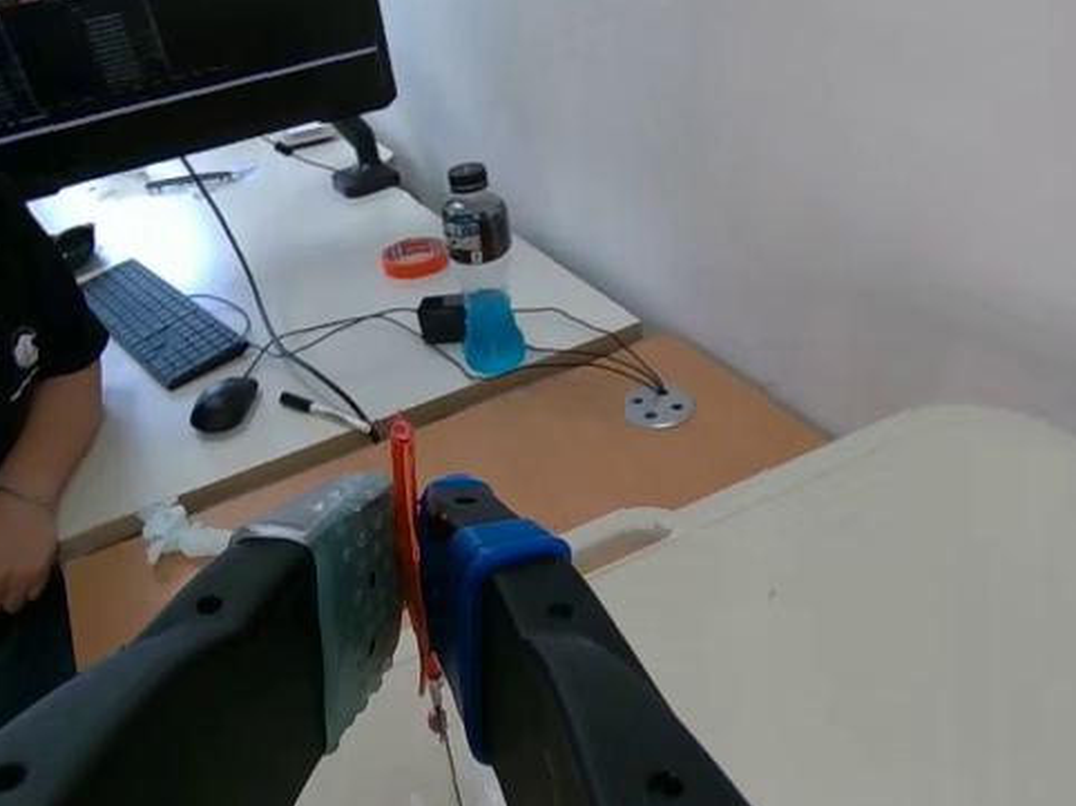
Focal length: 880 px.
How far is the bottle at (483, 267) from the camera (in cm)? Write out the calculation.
Actual span ≈ 22.8 cm
Opposite edges: (467, 163), (501, 373)
Span in the image = √((501 − 467)² + (373 − 163)²) = 213 px
Depth = focal length × actual span / span in the image = 880 × 22.8 / 213 = 94.2 cm
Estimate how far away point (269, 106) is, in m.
1.212
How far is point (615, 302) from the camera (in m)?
1.111
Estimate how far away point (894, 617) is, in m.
0.385
